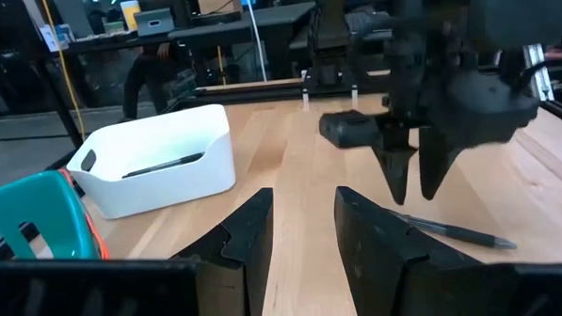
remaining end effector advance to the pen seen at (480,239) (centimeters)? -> 13.5 centimeters
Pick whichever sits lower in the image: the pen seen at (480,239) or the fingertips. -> the pen seen at (480,239)
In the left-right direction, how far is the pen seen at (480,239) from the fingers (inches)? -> right: 6.9 inches
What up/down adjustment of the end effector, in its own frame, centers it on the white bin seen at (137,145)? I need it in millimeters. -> down: 100 millimeters
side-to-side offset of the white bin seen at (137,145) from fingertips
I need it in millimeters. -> left: 231 millimeters
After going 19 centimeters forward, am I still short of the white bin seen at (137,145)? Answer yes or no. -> yes
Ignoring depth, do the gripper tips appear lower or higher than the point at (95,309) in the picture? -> higher
